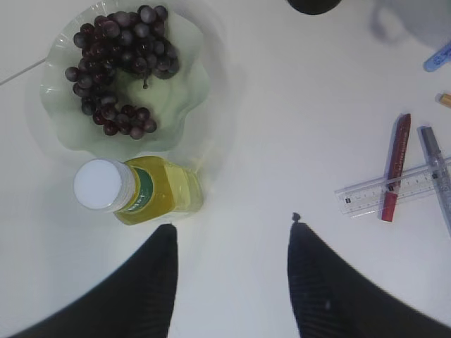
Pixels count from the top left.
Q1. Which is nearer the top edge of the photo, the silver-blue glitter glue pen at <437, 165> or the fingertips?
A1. the silver-blue glitter glue pen at <437, 165>

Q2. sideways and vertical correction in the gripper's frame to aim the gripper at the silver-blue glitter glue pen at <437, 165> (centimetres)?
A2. 24.1 centimetres right and 8.2 centimetres down

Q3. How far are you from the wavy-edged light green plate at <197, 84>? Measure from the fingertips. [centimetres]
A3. approximately 34.2 centimetres

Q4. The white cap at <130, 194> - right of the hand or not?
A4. no

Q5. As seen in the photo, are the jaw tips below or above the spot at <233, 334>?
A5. above

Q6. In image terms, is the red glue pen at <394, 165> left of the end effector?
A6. no

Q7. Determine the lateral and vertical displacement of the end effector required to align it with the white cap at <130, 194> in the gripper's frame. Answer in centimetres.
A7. 7.8 centimetres left and 5.1 centimetres down

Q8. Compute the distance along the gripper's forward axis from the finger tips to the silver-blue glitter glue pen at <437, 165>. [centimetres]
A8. approximately 27.6 centimetres

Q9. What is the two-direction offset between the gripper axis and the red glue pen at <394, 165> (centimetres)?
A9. 19.5 centimetres right and 8.4 centimetres down

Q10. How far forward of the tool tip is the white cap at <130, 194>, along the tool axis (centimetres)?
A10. approximately 14.0 centimetres

